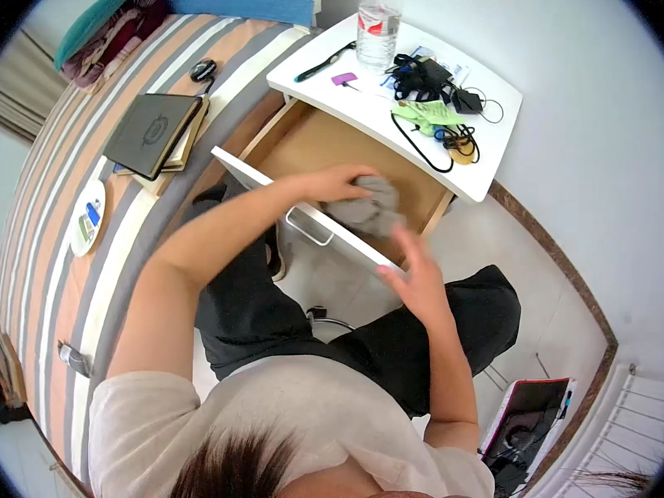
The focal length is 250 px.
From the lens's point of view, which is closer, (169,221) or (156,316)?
(156,316)

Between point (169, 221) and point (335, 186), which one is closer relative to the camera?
point (335, 186)

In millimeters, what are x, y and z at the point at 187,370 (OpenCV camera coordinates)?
(-159, 132, 222)

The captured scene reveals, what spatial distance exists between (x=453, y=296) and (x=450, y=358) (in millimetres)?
118

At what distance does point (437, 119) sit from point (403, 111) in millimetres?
60

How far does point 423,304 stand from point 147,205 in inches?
22.02

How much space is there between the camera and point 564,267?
0.773m

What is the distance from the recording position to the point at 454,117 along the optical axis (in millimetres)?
381

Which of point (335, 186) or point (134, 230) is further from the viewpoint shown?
point (134, 230)

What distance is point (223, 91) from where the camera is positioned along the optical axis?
18.06 inches

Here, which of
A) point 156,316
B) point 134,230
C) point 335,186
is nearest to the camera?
point 156,316

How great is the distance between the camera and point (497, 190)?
2.668 feet

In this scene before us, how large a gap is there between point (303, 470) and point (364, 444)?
79 millimetres

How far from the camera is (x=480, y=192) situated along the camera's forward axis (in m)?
0.377

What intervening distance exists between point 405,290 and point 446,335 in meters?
0.094

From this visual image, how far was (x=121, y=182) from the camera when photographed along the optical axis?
45.1cm

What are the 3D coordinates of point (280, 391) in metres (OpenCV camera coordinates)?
(-0.050, 0.140, 0.218)

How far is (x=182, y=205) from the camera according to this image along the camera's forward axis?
18.60 inches

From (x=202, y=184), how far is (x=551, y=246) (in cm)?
122.8

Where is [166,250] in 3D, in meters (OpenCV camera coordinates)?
(-0.194, 0.000, 0.251)

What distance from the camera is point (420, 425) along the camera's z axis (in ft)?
1.217

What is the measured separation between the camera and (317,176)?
1.134ft

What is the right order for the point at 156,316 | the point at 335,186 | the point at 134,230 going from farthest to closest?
the point at 134,230, the point at 335,186, the point at 156,316
